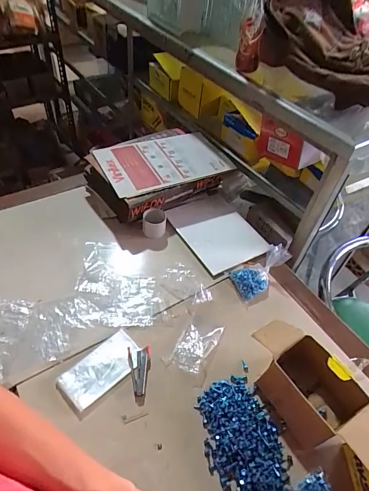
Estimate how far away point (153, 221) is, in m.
0.875
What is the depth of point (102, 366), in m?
0.652
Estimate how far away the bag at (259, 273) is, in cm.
81.8
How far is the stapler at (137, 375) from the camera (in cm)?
65.0
